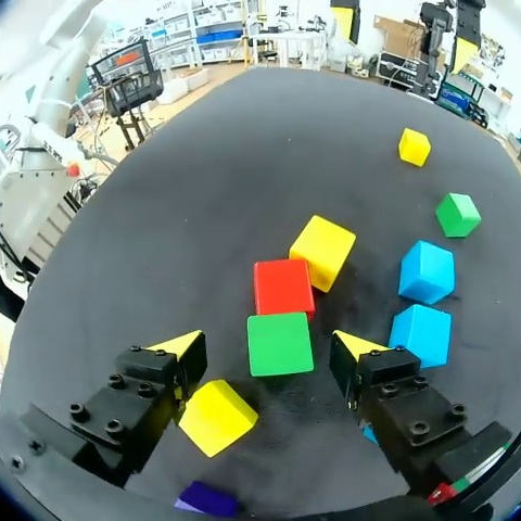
- Considering the location of the red cube seen at (283,287), what displacement along the camera's left/right, up/down and forward/back would the yellow cube seen at (322,251) need to reach it? In inches, please. Count right and up and forward as positive.
= (-0.9, -0.7, -0.4)
- Does the red cube seen at (283,287) have a width larger than 0.5 inches? Write 1 for yes and 0 for no.
= 1
- Against the green cube seen at (279,342), is the yellow cube seen at (322,251) down or up in the picture?
= up
